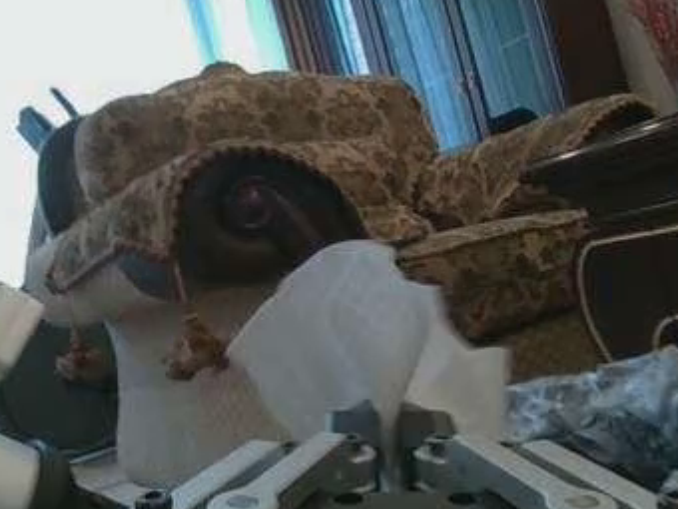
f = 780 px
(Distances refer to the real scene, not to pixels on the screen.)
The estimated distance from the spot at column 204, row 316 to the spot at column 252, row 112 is 0.9m.
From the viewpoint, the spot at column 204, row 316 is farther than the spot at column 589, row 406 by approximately 0.8m.
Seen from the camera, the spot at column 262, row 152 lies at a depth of 1.2m.
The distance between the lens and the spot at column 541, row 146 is 1.7m.
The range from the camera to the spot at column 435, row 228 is 2.0m.
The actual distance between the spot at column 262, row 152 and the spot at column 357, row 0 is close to 2.9m.
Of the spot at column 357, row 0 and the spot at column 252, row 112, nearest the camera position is the spot at column 252, row 112.
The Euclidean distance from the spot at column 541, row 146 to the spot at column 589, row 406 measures 1.5m.
